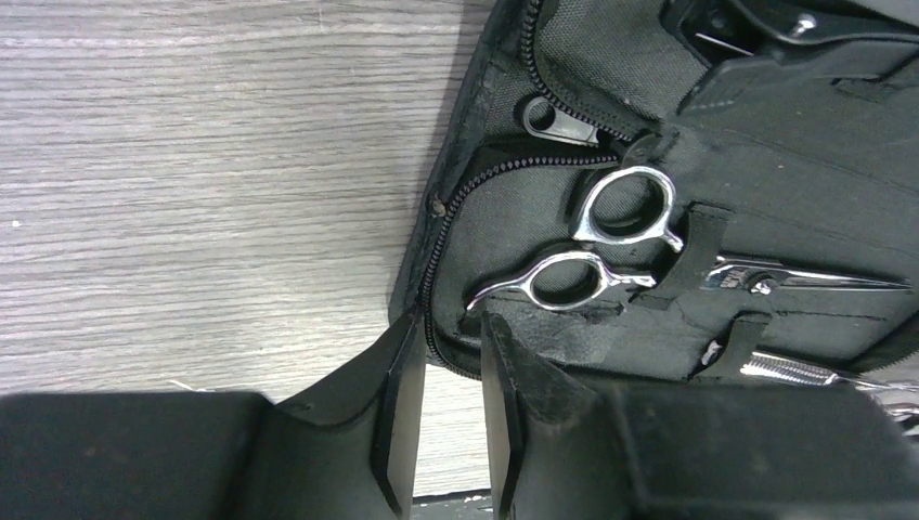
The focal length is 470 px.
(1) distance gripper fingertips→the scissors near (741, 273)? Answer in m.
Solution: 0.100 m from the fingertips.
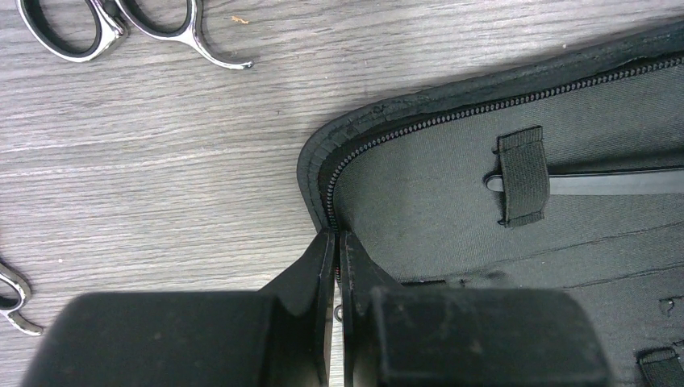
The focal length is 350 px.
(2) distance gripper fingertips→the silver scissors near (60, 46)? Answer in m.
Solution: 0.117 m from the fingertips.
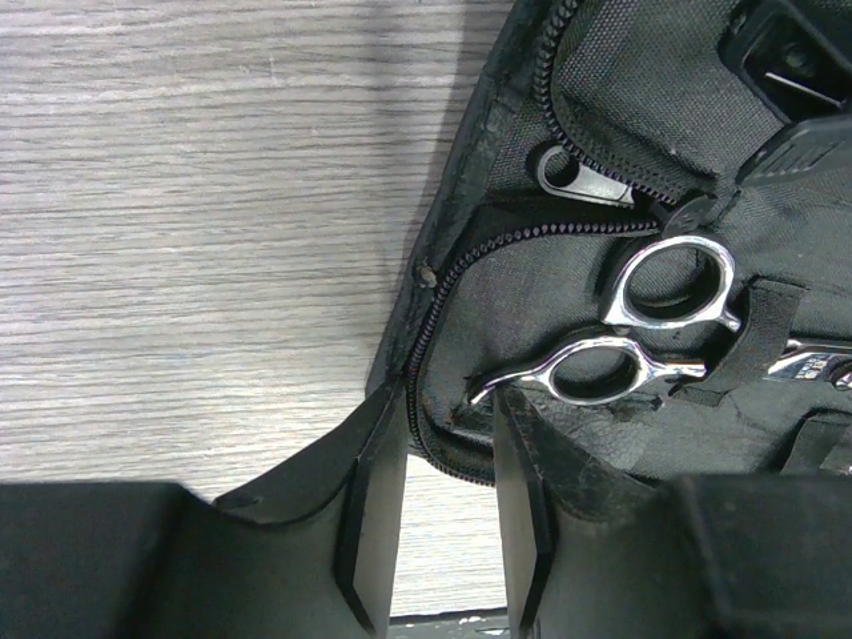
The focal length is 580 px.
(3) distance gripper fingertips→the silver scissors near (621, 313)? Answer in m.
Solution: 0.048 m from the fingertips.
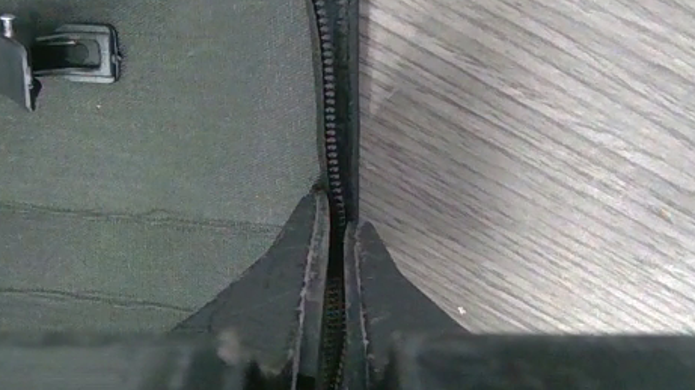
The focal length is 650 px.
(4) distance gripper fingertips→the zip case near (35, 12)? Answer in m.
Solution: 0.087 m from the fingertips.
